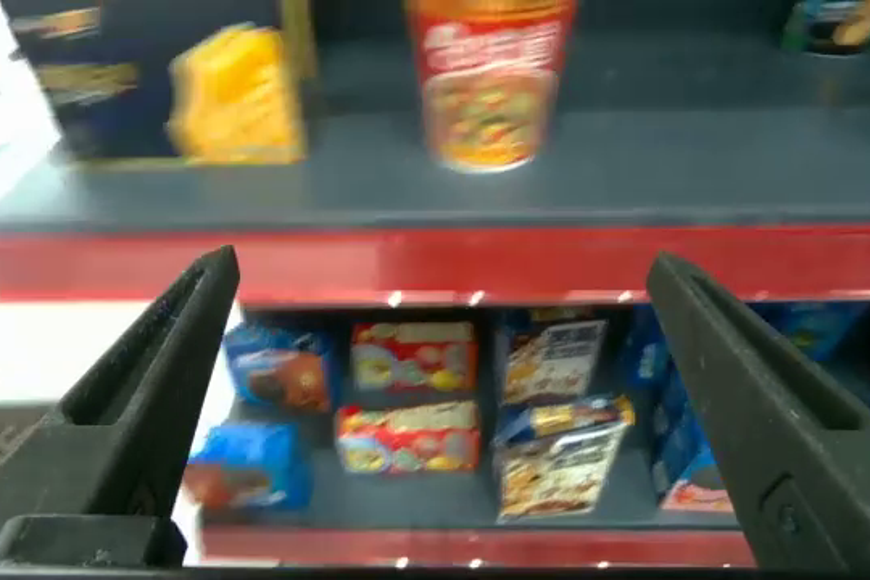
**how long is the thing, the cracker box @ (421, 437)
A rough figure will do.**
15 cm

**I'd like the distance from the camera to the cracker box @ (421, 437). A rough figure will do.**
55 cm

